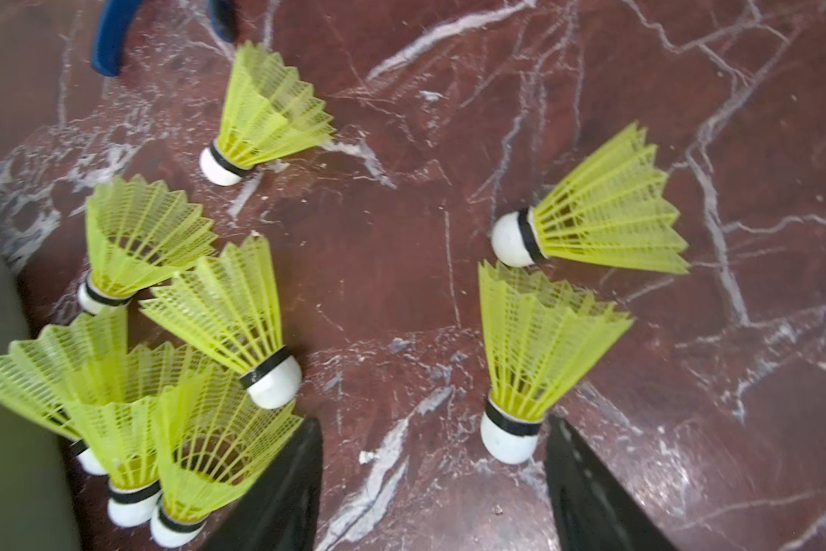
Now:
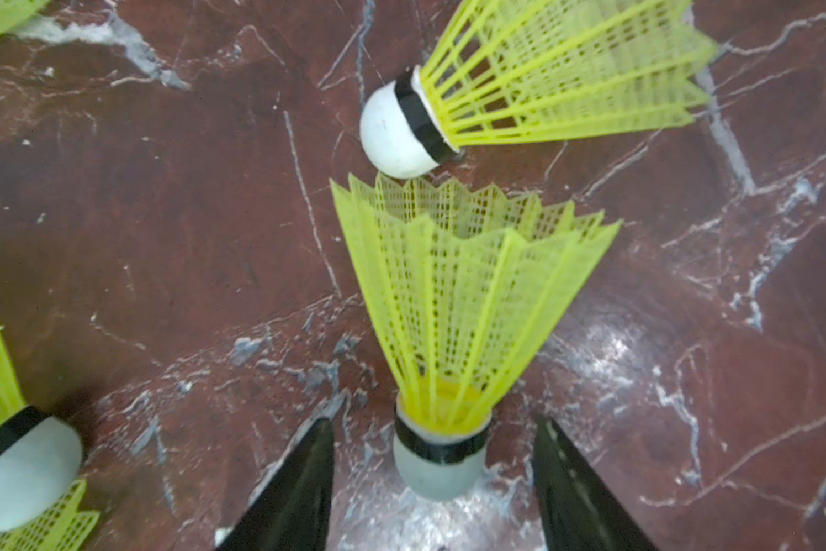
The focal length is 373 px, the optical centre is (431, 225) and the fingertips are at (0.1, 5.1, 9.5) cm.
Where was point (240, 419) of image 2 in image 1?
[387, 386]
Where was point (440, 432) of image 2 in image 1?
[513, 415]
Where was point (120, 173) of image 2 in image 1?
[349, 228]
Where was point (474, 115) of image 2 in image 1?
[560, 243]
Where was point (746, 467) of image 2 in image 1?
[721, 518]
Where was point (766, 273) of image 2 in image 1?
[751, 382]
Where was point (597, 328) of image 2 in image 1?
[623, 389]
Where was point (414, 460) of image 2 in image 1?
[495, 428]
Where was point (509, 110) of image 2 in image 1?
[580, 246]
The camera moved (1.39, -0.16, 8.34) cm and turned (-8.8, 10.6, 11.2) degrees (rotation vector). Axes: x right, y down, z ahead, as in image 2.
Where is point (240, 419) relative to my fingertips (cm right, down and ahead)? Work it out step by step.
Match in image 1: (387, 386)
Lens distortion: small
Corrected for the turn = (387, 386) rotated by (8.8, -10.6, -11.2) degrees = (346, 338)
Shift in x = 346 − 240 = 106 px
Pixels from centre = 346 − 431 = -85 px
Depth = (focal length × move right − pixels from centre × move ahead) / shift = (373 × 1.39 − (-85) × 8.34) / 106 = (518.47 − (-708.9)) / 106 = 1227.37 / 106 = 11.6 cm
Right of the camera ≈ -6.0 cm
Down from the camera ≈ 5.6 cm
Offset = (right, down, depth) − fingertips = (-6.0, 5.6, 11.6) − (0.1, 5.1, 9.5) = (-6.1, 0.5, 2.1) cm
Between the fingers? no
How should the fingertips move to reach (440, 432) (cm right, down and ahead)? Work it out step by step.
Match in image 1: (513, 415)
Lens distortion: small
Corrected for the turn = (513, 415) rotated by (8.8, -10.6, -11.2) degrees = (467, 332)
Shift in y = 332 − 432 = -100 px
Pixels from centre = 332 − 225 = 107 px
Depth = (focal length × move down − pixels from centre × move ahead) / shift = (373 × (-0.16) − 107 × 8.34) / (-100) = (-59.68 − 892.38) / (-100) = -952.06 / (-100) = 9.5 cm
Right of the camera ≈ 0.2 cm
Down from the camera ≈ 4.9 cm
Offset = (right, down, depth) − fingertips = (0.2, 4.9, 9.5) − (0.1, 5.1, 9.5) = (0.1, -0.2, 0.0) cm
Between the fingers? yes
